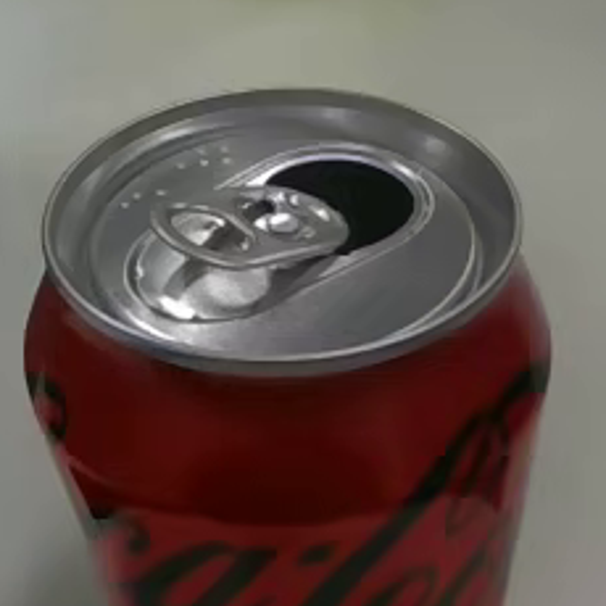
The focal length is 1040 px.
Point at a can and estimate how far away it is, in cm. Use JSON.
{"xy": [293, 486], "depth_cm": 10.6}
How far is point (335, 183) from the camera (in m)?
0.13
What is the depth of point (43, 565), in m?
0.23
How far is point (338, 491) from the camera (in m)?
0.11
